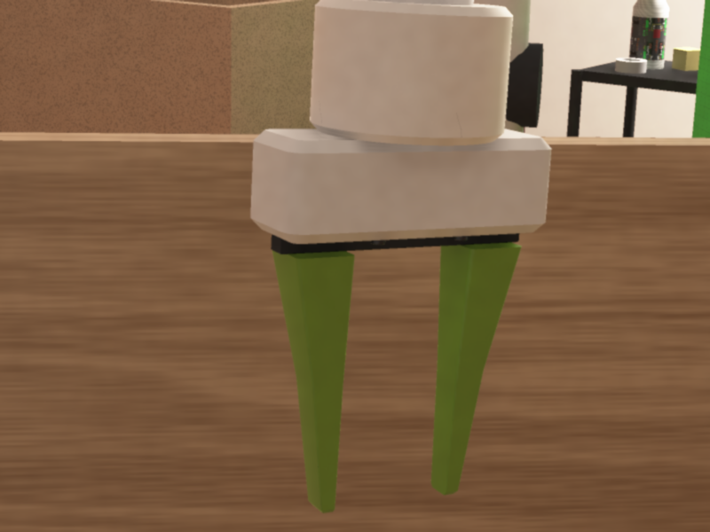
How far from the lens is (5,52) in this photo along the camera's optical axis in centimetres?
105.8

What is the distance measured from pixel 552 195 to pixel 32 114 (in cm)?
50.6

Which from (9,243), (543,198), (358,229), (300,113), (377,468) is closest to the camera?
(358,229)

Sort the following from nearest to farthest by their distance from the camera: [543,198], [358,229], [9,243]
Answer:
[358,229]
[543,198]
[9,243]

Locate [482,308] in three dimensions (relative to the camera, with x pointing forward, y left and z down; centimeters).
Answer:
(52.5, -4.8, 1.6)

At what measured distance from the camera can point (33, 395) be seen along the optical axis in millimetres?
690

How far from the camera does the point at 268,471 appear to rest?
2.344ft

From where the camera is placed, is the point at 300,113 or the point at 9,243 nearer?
the point at 9,243

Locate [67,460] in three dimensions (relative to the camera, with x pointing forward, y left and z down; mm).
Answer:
(702, 144, 97)

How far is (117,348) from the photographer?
68.8 cm

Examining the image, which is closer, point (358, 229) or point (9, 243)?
point (358, 229)

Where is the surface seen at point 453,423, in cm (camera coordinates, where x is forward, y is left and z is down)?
(53.3, -3.8, 6.0)

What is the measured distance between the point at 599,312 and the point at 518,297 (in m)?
0.043

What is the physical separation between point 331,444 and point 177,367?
201mm

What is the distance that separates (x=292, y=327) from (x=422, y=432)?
230 millimetres

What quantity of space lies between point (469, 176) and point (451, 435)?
0.338 ft

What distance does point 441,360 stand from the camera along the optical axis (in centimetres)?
53.8

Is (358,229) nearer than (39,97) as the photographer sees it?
Yes

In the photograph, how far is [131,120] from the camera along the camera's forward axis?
3.295 feet

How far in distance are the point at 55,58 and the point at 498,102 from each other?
61.7cm

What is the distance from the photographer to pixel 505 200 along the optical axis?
1.667ft

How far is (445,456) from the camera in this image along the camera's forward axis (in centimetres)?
53.9

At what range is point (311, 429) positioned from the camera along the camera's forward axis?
509mm
